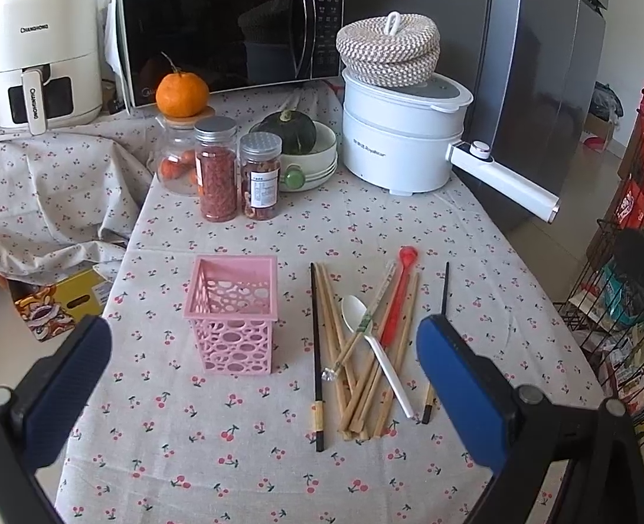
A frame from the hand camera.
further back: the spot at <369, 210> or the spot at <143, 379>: the spot at <369, 210>
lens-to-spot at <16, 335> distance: 61 cm
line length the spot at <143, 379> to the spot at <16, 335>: 60 cm
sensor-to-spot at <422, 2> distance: 64 cm
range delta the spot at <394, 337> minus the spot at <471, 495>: 14 cm
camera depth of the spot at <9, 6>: 31 cm
